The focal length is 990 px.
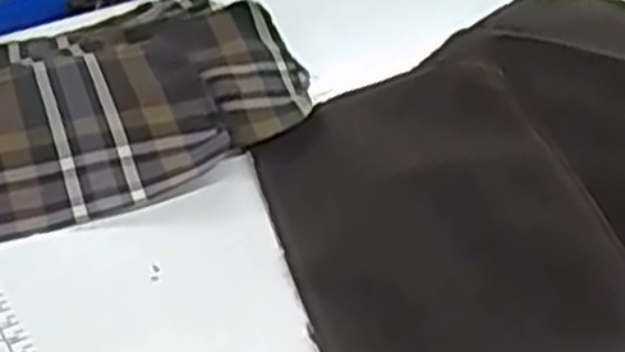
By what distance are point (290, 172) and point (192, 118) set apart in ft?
0.221

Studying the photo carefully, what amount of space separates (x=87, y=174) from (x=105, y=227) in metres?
0.032

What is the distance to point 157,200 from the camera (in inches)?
17.93

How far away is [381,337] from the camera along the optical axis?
1.240 feet

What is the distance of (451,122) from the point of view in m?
0.464

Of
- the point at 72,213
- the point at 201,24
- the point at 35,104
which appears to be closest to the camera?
the point at 72,213

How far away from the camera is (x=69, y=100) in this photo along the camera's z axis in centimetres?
49.4

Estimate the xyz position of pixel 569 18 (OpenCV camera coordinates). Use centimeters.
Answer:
(13.6, -8.3, 54.5)

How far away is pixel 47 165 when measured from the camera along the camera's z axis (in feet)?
1.507

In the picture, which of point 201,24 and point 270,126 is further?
point 201,24

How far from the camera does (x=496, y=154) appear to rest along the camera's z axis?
44.9 centimetres

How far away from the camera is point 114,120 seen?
0.486 meters

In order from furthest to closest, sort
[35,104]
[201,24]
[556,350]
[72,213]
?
1. [201,24]
2. [35,104]
3. [72,213]
4. [556,350]

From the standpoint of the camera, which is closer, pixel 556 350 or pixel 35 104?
pixel 556 350

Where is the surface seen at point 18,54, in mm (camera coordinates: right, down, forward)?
(-164, -68, 549)

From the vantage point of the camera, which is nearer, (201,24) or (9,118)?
(9,118)

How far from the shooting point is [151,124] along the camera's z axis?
1.602ft

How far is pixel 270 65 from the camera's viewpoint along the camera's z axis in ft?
1.767

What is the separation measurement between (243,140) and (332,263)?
106 mm

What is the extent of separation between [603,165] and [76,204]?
0.776ft

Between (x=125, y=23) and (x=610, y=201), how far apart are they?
0.992 ft

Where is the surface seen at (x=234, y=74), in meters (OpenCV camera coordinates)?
(-0.041, -0.053, 0.528)

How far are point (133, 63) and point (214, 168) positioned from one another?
0.105 meters
